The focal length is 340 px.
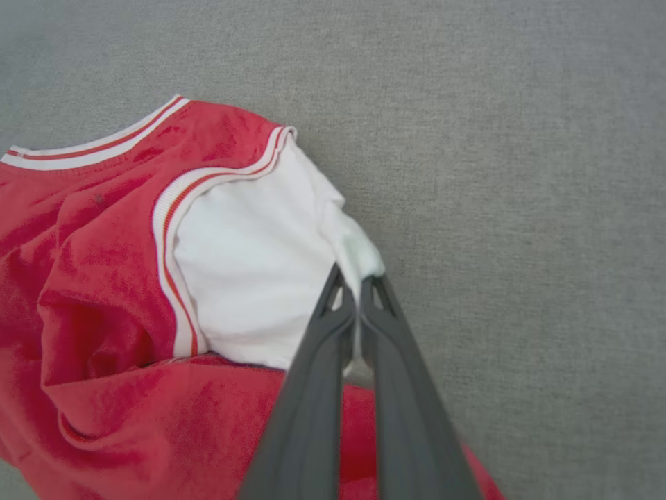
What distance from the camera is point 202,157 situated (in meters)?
0.189

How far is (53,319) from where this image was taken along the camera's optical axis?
0.519ft

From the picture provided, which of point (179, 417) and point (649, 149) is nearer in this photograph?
point (179, 417)

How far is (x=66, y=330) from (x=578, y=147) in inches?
10.45

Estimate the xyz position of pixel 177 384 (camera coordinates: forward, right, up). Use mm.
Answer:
(139, -63, -54)

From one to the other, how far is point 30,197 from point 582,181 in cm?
33.5

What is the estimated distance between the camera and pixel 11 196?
235 millimetres

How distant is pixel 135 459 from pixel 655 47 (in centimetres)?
32.7

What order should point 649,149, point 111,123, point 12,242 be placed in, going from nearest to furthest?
point 649,149, point 12,242, point 111,123

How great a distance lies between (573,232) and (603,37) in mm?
125

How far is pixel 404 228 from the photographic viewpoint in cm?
17.4

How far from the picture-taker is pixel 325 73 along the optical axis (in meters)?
0.213

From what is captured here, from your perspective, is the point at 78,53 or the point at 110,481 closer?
the point at 110,481

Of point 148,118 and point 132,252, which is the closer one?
point 132,252

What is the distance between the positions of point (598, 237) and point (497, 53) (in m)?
0.120

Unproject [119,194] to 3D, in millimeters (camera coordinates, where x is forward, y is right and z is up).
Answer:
(193, -119, 31)

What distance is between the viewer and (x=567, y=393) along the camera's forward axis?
0.469 feet

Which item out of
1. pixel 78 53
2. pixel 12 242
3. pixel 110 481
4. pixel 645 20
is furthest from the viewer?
pixel 78 53

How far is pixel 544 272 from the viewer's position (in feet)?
0.509

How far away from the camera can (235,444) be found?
13.1cm

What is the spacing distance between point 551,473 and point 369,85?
8.68 inches

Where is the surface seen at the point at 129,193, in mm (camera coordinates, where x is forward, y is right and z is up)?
(178, -105, 29)

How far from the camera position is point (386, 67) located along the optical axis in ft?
0.670
